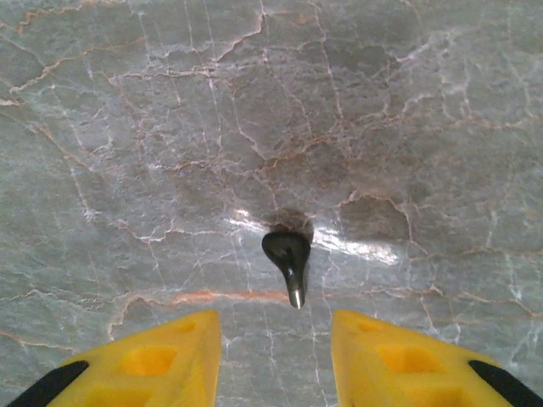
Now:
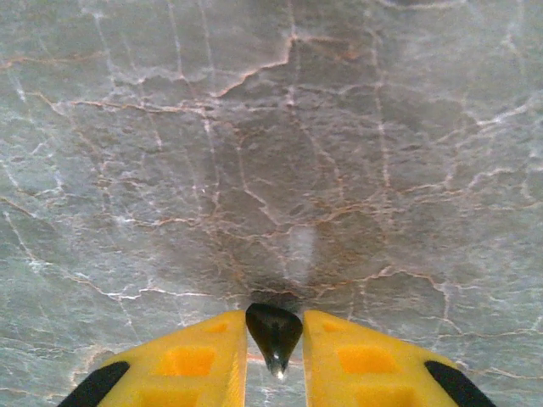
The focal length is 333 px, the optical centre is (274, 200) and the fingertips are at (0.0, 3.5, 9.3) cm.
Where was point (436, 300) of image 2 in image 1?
[399, 221]
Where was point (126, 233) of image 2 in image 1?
[155, 178]
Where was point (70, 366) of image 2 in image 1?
[109, 317]
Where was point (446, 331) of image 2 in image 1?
[415, 254]
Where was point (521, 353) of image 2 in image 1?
[484, 273]
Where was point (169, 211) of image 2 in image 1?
[186, 156]
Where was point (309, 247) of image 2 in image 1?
[291, 178]
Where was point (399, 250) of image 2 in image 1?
[360, 175]
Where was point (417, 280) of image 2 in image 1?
[380, 202]
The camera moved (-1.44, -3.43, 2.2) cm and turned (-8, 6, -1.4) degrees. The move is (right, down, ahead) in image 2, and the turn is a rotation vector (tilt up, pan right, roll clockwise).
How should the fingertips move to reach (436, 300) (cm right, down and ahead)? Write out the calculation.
Same point in image 1: (399, 221)
Lens distortion: small
With the camera's turn undone = (399, 221) rotated by (8, -6, 1.4) degrees = (361, 177)
Disparity in y = 177 - 300 = -123 px
Pixels from centre = 177 - 200 = -23 px
Depth = (focal length * move down - pixels from centre * move ahead) / disparity = (333 * (-3.43) - (-23) * 2.2) / (-123) = (-1142.19 - (-50.6)) / (-123) = -1091.59 / (-123) = 8.9 cm
Right of the camera = (x - centre x) * depth / focal length = (436 - 274) * 8.9 / 333 = 4.3 cm
Down from the camera = (y - centre y) * depth / focal length = (300 - 200) * 8.9 / 333 = 2.7 cm
From the fingertips = (right, down, depth) - fingertips = (4.3, 2.7, 8.9) - (0.0, 3.5, 9.3) = (4.3, -0.8, -0.4) cm
Would the fingertips close on that exact spot? maybe
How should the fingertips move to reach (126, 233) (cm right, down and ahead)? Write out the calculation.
Same point in image 1: (155, 178)
Lens distortion: small
With the camera's turn undone = (155, 178) rotated by (8, -6, 1.4) degrees = (112, 125)
Disparity in y = 125 - 233 = -108 px
Pixels from centre = 125 - 200 = -75 px
Depth = (focal length * move down - pixels from centre * move ahead) / disparity = (333 * (-3.43) - (-75) * 2.2) / (-108) = (-1142.19 - (-165)) / (-108) = -977.19 / (-108) = 9.0 cm
Right of the camera = (x - centre x) * depth / focal length = (126 - 274) * 9.0 / 333 = -4.0 cm
Down from the camera = (y - centre y) * depth / focal length = (233 - 200) * 9.0 / 333 = 0.9 cm
From the fingertips = (right, down, depth) - fingertips = (-4.0, 0.9, 9.0) - (0.0, 3.5, 9.3) = (-4.0, -2.6, -0.3) cm
Would the fingertips close on that exact spot? no
